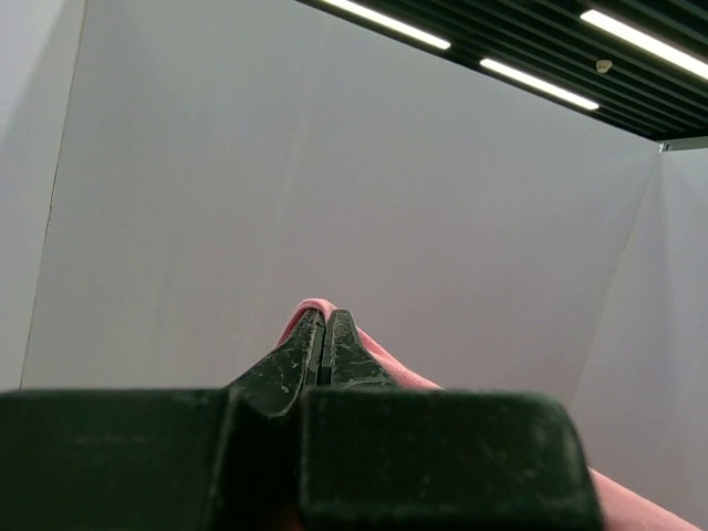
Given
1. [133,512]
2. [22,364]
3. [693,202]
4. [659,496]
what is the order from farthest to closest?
[693,202]
[659,496]
[22,364]
[133,512]

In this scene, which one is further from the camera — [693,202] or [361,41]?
[693,202]

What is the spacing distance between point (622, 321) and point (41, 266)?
3.988ft

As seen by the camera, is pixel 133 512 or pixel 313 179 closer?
pixel 133 512

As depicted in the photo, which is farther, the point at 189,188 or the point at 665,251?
the point at 665,251

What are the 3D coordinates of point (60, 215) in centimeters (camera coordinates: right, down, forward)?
(-49.4, -9.4, 74.4)

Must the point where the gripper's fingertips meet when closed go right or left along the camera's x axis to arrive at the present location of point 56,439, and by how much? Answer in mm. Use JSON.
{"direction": "left", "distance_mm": 17}

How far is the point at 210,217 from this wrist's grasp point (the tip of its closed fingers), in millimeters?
714

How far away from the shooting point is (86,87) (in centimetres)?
71.8

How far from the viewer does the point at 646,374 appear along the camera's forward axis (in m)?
0.927

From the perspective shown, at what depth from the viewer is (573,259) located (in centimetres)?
102.4

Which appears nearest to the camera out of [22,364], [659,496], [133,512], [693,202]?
[133,512]

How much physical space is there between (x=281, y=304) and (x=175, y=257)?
0.222 metres

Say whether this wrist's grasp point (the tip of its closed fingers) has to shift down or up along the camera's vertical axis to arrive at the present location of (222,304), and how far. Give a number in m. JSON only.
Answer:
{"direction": "down", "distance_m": 0.052}

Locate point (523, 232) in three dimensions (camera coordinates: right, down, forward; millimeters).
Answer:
(402, -83, 978)

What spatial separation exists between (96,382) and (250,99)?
603mm

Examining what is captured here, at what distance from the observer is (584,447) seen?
103.0 centimetres

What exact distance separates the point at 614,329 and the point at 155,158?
1066 mm

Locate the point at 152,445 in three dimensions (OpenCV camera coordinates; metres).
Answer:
(-0.015, 0.013, 0.032)

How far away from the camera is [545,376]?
3.509 feet

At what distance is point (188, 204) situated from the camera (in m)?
0.796

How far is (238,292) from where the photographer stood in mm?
851

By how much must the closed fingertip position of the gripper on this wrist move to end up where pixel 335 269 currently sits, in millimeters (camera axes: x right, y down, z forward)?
(-15, -18, 740)

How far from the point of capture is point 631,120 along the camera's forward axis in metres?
1.077

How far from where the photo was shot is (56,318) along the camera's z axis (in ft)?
2.539

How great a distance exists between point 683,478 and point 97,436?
1.097 metres

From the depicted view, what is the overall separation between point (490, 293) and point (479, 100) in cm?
41.9
